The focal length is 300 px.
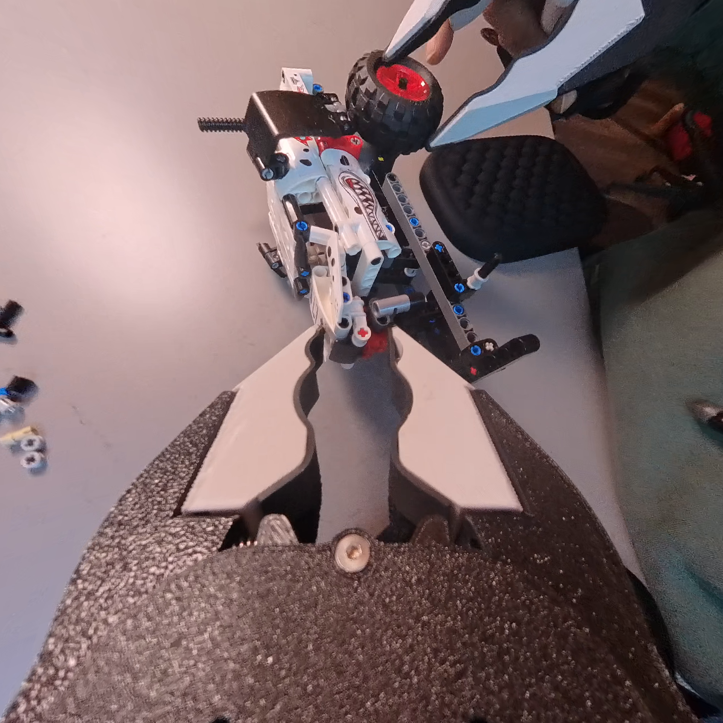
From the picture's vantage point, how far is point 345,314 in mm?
137

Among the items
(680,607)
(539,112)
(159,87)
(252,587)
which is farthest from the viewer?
(539,112)

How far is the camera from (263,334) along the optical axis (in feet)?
0.658

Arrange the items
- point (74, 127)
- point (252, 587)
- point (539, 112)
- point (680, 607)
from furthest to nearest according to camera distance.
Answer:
point (539, 112)
point (74, 127)
point (680, 607)
point (252, 587)

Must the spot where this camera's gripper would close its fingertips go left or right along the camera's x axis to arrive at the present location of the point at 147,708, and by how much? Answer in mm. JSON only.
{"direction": "left", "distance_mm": 26}

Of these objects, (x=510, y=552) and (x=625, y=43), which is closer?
(x=510, y=552)

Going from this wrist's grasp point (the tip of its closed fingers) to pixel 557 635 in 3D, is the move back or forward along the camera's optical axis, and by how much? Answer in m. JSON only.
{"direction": "back", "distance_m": 0.109}

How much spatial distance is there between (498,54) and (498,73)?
4.1 centimetres

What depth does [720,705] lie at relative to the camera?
0.575ft

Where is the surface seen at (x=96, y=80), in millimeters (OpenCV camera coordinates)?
(-208, -220, 238)

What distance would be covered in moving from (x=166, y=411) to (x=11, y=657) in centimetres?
11.4

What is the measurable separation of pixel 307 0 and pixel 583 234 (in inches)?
15.21

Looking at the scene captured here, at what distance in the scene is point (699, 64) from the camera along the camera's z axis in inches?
8.76

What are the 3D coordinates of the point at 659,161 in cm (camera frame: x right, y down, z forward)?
(174.5, -117.3, 177.8)

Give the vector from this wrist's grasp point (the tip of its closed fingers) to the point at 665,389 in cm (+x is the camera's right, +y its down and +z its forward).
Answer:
(19.5, 3.3, 4.2)

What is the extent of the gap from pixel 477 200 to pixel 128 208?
0.867 feet

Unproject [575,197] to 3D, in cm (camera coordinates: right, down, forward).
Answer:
(20.1, -15.4, 28.5)

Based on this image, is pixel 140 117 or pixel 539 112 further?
pixel 539 112

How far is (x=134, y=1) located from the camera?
0.902 feet

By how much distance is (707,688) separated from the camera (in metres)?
0.175

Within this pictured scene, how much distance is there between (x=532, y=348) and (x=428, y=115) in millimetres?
131

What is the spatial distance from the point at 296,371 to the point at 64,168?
0.250m

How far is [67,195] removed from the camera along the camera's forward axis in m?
0.203

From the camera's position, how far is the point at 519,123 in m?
0.339

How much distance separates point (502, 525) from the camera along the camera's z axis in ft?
0.199

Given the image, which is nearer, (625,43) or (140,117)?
(625,43)

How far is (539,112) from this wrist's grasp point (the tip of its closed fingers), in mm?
401
